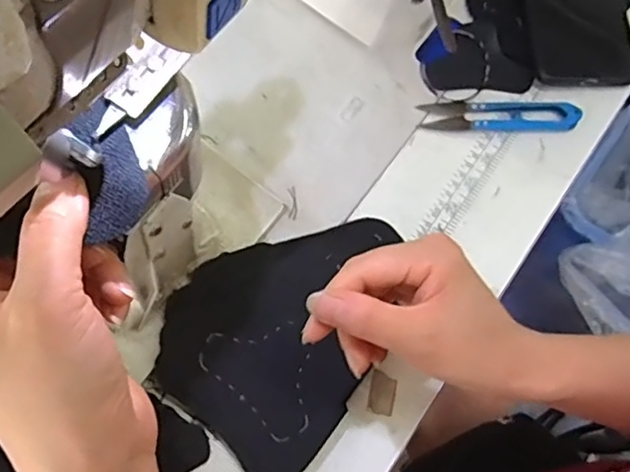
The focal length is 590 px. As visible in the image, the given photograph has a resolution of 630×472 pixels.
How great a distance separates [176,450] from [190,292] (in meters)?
0.099

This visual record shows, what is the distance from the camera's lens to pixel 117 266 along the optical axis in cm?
23.4

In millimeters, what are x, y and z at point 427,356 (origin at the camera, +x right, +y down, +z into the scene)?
(55, 60, 298)

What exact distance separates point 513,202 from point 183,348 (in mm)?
257

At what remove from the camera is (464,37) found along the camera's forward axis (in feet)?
1.626

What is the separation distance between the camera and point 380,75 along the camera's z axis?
0.471 metres

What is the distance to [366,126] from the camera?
45.6 cm

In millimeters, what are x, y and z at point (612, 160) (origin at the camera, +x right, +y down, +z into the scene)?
(354, -90, 750)

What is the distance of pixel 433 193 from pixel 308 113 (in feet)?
0.364

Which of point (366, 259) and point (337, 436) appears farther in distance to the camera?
point (337, 436)

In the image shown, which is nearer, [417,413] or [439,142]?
[417,413]

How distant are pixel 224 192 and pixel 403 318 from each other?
0.172 m

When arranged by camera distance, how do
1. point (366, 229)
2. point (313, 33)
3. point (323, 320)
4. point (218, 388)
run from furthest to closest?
point (313, 33), point (366, 229), point (218, 388), point (323, 320)

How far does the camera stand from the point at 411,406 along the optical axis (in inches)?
14.87

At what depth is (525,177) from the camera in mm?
452

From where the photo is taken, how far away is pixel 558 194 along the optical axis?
17.68 inches

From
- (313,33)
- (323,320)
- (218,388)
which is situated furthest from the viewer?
(313,33)

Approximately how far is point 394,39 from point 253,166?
151 millimetres

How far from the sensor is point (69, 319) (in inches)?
7.18

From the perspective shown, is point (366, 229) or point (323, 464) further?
point (366, 229)

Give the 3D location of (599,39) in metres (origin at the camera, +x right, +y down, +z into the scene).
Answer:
(0.223, -0.156, 0.497)

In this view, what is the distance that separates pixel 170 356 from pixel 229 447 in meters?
0.068

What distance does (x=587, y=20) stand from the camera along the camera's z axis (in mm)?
507
